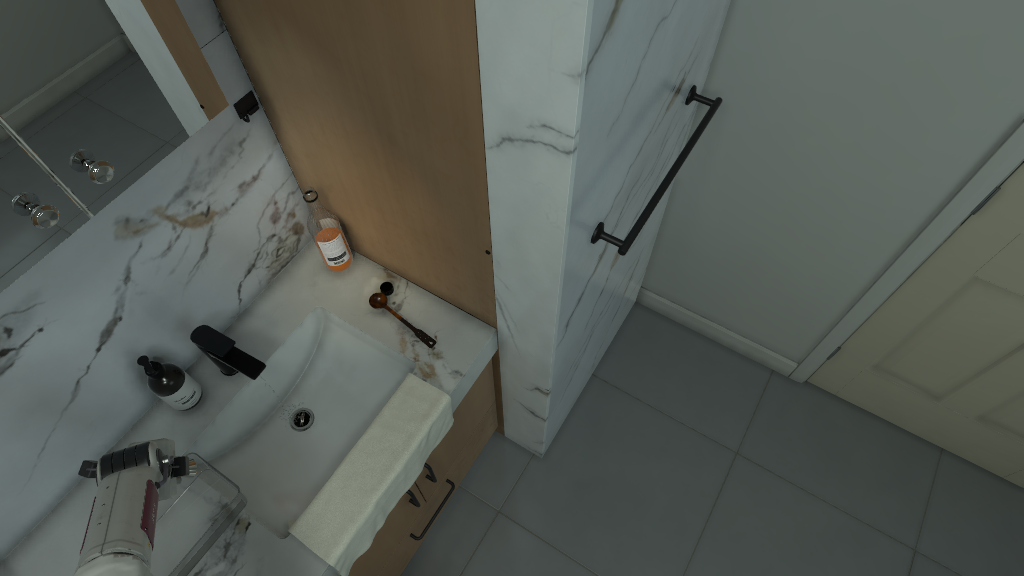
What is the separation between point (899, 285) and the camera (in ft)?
5.661

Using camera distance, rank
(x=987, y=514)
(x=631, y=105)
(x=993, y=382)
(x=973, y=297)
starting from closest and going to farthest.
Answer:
(x=631, y=105) → (x=973, y=297) → (x=993, y=382) → (x=987, y=514)

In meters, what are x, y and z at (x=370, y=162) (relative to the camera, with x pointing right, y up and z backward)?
(-0.280, 0.248, -1.227)

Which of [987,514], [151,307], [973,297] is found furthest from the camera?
[987,514]

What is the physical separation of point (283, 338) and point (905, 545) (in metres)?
2.025

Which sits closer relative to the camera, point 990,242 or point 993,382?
point 990,242

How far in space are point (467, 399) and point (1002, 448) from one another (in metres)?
1.747

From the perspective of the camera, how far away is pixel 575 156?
90.2 centimetres

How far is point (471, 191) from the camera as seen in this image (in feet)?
3.623

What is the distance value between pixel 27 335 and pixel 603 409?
1705 mm

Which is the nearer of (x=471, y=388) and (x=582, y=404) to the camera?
(x=471, y=388)

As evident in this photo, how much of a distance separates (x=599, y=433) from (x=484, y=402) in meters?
0.583

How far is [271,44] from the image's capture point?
109.9 cm

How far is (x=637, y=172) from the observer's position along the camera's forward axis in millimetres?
1349

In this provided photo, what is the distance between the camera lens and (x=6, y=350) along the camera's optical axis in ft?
3.461

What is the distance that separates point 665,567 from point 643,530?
12.6cm

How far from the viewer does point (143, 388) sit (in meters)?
1.371

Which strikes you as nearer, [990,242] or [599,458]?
[990,242]

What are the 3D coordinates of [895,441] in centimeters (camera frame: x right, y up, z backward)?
(135.0, -54.0, -218.4)

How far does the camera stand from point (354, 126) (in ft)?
3.793

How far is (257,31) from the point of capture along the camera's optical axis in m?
1.092

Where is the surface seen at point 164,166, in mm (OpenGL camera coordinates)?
(-650, 227, -1160)

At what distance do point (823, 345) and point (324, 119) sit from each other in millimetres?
1730
